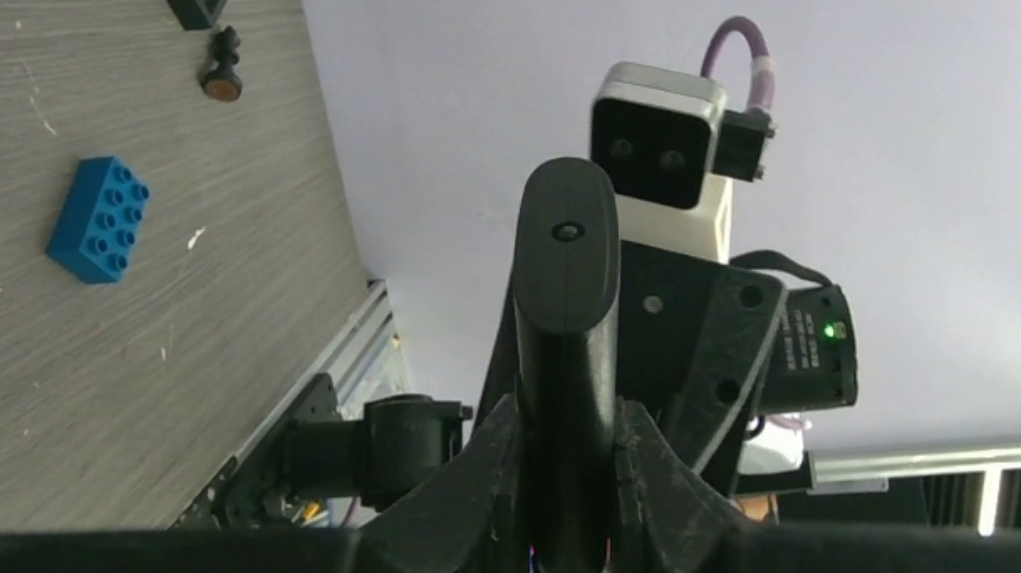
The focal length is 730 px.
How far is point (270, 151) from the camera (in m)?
0.616
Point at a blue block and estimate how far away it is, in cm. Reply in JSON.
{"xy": [101, 215], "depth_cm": 38.1}
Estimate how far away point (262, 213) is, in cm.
59.4
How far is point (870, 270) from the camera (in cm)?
81.8
